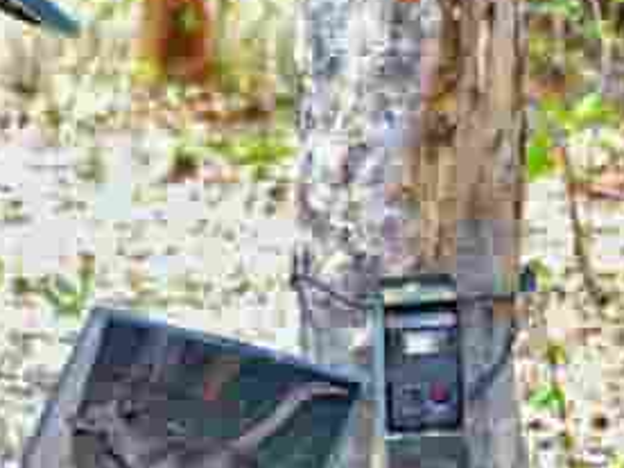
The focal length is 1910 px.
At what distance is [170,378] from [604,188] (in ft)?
18.0

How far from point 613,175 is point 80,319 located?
2.66 m

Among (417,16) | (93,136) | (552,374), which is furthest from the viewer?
(93,136)

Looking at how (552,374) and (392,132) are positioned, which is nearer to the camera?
(392,132)

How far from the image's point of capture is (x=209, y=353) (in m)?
2.53

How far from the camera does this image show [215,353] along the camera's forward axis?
2.52 metres

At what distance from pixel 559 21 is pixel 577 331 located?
4.51 ft

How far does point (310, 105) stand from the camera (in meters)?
3.12

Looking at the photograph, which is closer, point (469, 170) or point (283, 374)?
point (283, 374)

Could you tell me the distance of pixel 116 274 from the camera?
6.98 meters

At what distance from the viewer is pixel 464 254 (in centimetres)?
309

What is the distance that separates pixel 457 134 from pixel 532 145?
3067 mm

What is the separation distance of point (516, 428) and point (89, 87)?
6807 mm

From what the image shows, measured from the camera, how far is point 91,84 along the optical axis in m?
9.78

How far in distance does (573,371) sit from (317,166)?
277cm

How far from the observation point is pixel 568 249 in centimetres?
715

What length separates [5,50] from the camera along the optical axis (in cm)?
1035

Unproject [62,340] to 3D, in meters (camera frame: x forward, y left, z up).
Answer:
(6.25, 0.82, -0.35)

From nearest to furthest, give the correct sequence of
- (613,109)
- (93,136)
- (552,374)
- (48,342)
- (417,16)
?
(417,16) < (552,374) < (48,342) < (613,109) < (93,136)

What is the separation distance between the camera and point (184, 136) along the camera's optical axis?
9151mm

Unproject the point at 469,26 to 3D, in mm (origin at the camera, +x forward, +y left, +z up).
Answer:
(3012, -243, 324)

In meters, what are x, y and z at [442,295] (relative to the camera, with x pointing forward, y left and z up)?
(2.87, -0.19, -0.09)

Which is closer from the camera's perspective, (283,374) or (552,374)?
(283,374)
